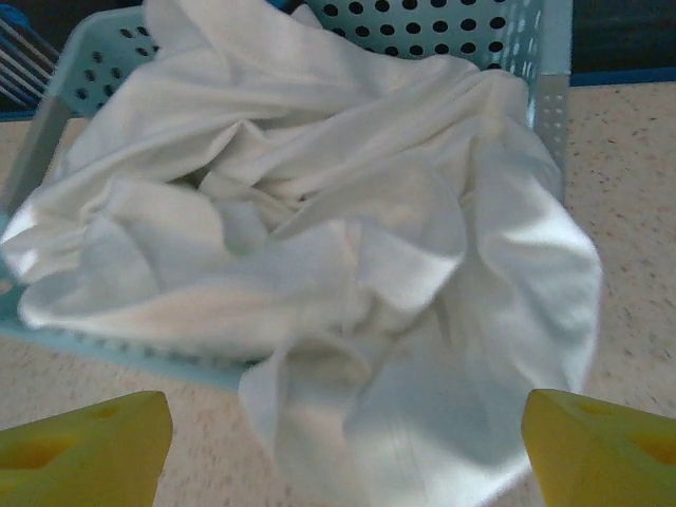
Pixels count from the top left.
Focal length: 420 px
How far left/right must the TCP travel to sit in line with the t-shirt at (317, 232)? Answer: Left 1.0 cm
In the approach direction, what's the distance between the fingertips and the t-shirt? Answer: 8.2 cm
